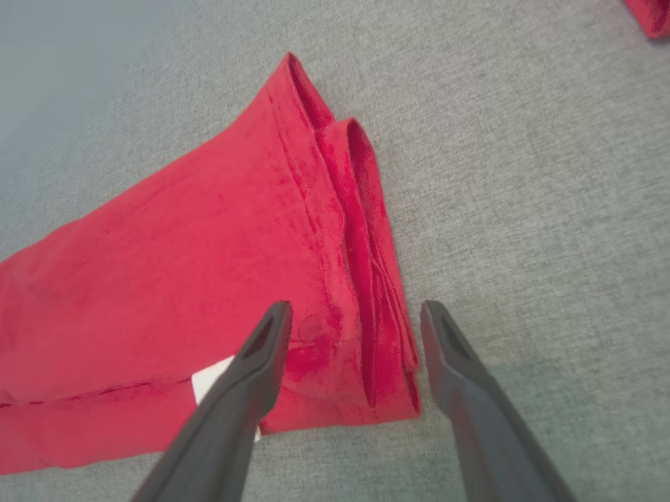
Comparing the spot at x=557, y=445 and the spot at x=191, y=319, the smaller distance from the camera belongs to the spot at x=557, y=445.
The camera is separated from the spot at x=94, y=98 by 0.278 metres.
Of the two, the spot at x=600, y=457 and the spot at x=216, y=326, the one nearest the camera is the spot at x=600, y=457.
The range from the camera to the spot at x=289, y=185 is 0.133 metres.
